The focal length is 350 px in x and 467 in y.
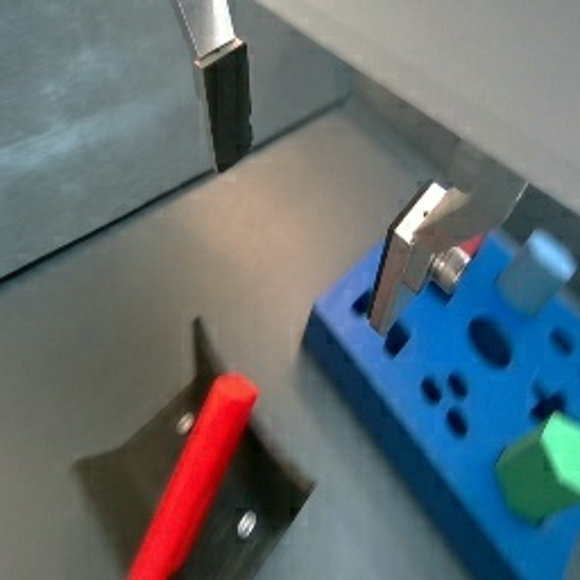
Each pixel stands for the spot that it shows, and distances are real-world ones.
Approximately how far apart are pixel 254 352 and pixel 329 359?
2.79 inches

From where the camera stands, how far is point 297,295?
1.234 ft

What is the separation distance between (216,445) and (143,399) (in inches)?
5.00

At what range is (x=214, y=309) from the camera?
35.1cm

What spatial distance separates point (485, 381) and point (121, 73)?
0.42 metres

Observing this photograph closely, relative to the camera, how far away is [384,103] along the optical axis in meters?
0.55

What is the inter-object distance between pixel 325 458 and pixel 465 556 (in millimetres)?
120

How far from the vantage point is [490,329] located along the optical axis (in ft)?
1.13

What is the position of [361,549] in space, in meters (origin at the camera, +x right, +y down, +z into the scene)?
(0.061, 0.152, 0.273)

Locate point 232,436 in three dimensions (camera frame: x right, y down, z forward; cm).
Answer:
(-3.0, 6.5, 21.0)

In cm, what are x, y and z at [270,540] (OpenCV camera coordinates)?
(-0.9, 13.9, 26.0)

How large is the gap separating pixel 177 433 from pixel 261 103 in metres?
0.34

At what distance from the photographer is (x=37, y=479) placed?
0.843 feet

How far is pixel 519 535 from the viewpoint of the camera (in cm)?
24.9

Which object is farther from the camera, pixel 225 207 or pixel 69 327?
pixel 225 207

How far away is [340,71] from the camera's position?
568 millimetres

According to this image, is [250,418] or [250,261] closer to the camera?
[250,418]

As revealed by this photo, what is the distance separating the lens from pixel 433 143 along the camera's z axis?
514 millimetres

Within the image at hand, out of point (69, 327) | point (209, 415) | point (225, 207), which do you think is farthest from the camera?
point (225, 207)

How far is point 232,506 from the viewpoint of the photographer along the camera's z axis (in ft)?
0.87

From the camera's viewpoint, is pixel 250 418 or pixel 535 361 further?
pixel 535 361

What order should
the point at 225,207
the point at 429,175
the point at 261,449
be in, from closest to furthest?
1. the point at 261,449
2. the point at 225,207
3. the point at 429,175

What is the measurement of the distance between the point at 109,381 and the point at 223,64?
0.24 meters
